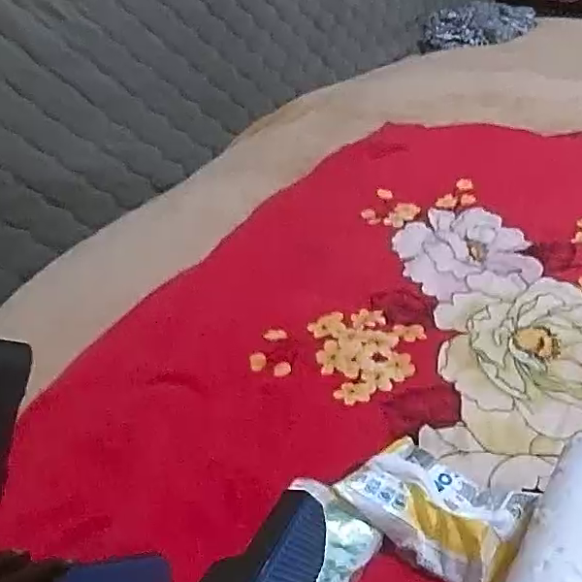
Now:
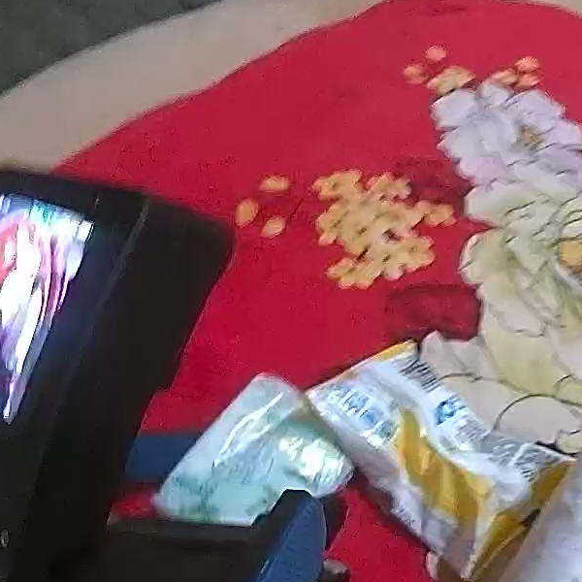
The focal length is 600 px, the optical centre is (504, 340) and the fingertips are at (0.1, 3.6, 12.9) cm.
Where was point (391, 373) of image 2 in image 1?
[396, 461]
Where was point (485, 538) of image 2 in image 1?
[491, 565]
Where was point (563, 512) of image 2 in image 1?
[533, 522]
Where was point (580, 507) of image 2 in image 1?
[545, 515]
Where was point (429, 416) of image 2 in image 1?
[431, 486]
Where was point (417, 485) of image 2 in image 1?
[432, 538]
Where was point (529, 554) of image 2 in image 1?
[518, 561]
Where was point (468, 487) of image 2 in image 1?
[470, 529]
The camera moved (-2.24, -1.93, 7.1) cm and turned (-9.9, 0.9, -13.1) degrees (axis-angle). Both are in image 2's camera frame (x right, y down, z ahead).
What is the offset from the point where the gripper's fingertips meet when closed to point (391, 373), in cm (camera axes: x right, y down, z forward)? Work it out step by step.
Same point in image 1: (396, 461)
Lens distortion: small
Corrected for the turn = (396, 461) rotated by (9.9, -0.9, 13.1) degrees = (375, 329)
Shift in y = 329 - 373 = -44 px
Pixels from centre = 329 - 340 = -11 px
Depth = (focal length * move down - pixels from centre * move ahead) / shift = (600 * (-1.93) - (-11) * 7.1) / (-44) = (-1158 - (-78.1)) / (-44) = -1079.9 / (-44) = 24.5 cm
Right of the camera = (x - centre x) * depth / focal length = (391 - 504) * 24.5 / 600 = -4.6 cm
Down from the camera = (y - centre y) * depth / focal length = (373 - 340) * 24.5 / 600 = 1.3 cm
Offset = (right, down, depth) - fingertips = (-4.6, 1.3, 24.5) - (0.1, 3.6, 12.9) = (-4.7, -2.3, 11.6) cm
Would the fingertips close on that exact spot? no
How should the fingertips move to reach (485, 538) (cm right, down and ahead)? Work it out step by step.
Same point in image 1: (491, 565)
Lens distortion: small
Corrected for the turn = (491, 565) rotated by (9.9, -0.9, 13.1) degrees = (446, 445)
Shift in y = 445 - 538 = -93 px
Pixels from centre = 445 - 340 = 105 px
Depth = (focal length * move down - pixels from centre * move ahead) / shift = (600 * (-1.93) - 105 * 7.1) / (-93) = (-1158 - 745.5) / (-93) = -1903.5 / (-93) = 20.5 cm
Right of the camera ≈ -0.7 cm
Down from the camera ≈ 7.0 cm
Offset = (right, down, depth) - fingertips = (-0.7, 7.0, 20.5) - (0.1, 3.6, 12.9) = (-0.8, 3.4, 7.6) cm
Would the fingertips close on that exact spot? no
